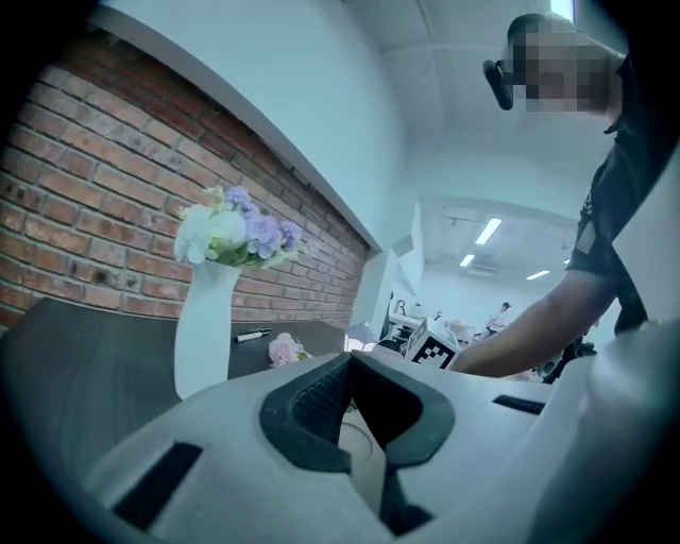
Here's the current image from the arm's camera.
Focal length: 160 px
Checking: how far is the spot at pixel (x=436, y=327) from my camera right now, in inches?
9.1 in or so.
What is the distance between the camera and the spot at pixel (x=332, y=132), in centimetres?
It's roughly 59.6 cm from the lens.
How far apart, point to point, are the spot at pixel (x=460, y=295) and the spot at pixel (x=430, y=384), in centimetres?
About 586.5 cm apart.
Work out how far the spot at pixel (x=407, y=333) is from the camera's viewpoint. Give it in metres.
I'd estimate 2.232 m.
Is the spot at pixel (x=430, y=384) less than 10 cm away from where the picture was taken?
Yes.
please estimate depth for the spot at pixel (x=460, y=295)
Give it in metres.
4.537 m or so.
